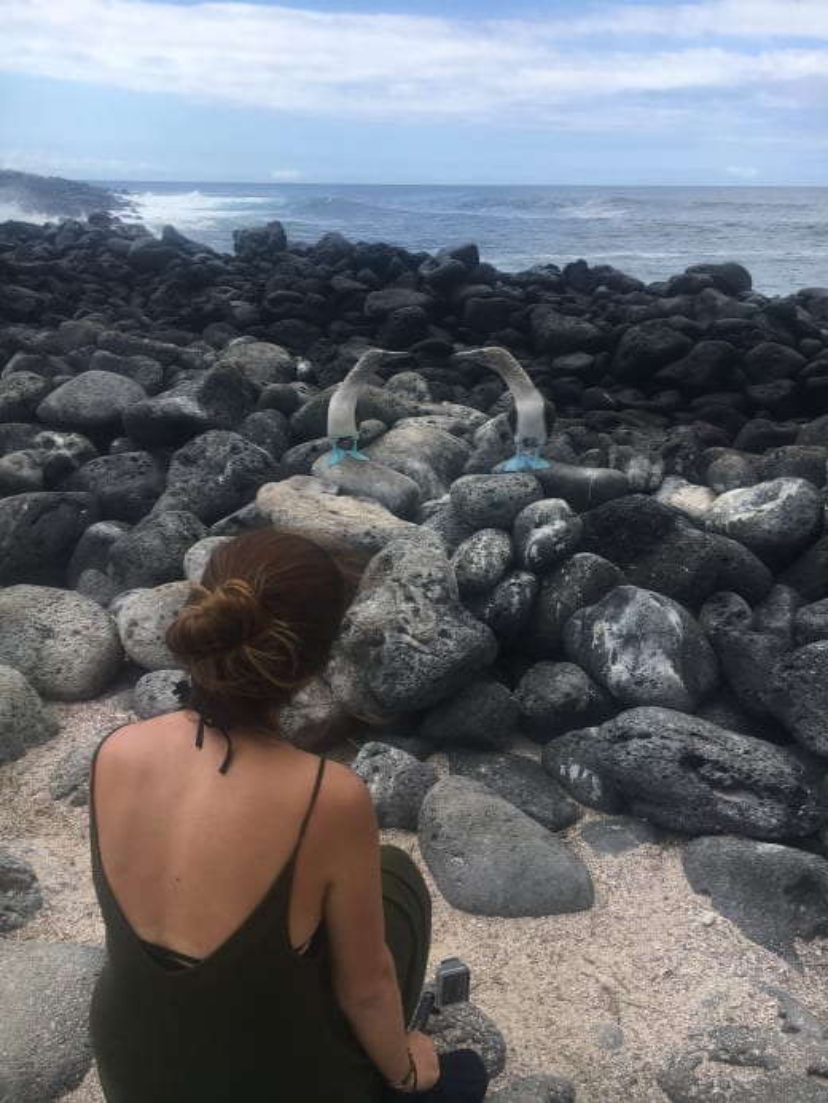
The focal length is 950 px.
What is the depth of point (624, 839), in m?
3.45
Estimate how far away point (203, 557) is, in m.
4.74
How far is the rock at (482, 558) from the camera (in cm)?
456.6
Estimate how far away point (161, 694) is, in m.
4.09
